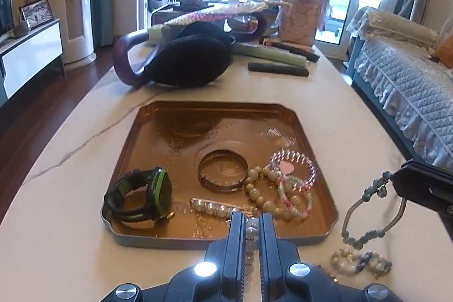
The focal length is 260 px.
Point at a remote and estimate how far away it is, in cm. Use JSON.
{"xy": [277, 69], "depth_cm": 58.9}
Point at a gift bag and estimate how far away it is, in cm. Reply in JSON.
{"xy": [301, 22], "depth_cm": 78.6}
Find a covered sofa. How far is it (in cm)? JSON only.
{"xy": [436, 119], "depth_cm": 86.0}
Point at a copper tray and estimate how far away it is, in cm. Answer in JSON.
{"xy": [183, 119], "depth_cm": 39.3}
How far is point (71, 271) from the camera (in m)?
0.18
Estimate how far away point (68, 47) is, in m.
1.30
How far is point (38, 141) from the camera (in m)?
0.87
